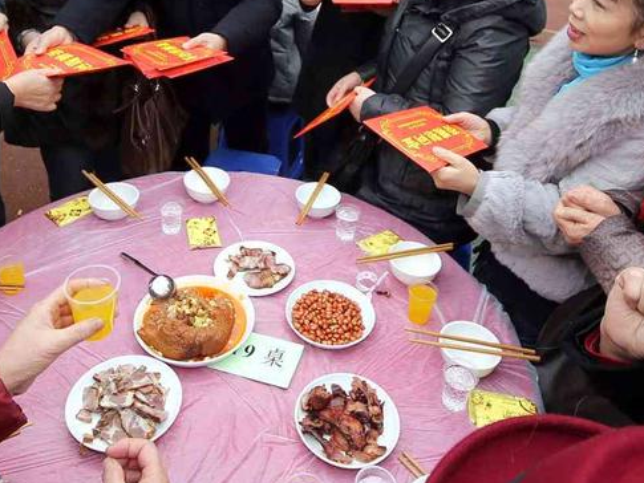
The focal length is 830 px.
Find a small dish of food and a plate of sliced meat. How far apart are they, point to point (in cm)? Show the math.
Small dish of food: pixel (194, 321), depth ≈ 137.8 cm
Plate of sliced meat: pixel (122, 401), depth ≈ 126.7 cm
Offset in the image plane ≈ 13.9 cm
Depth offset = 137.8 − 126.7 = 11.1 cm
Total distance = √(offset in the image plane² + depth offset²) = √(13.9² + 11.1²) = 17.8 cm
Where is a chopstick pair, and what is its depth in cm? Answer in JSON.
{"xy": [472, 344], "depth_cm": 138.4}
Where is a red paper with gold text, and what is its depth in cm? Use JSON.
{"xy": [424, 136], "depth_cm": 175.5}
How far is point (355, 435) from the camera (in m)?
1.257
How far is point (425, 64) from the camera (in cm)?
195.8
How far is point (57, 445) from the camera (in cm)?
123.5
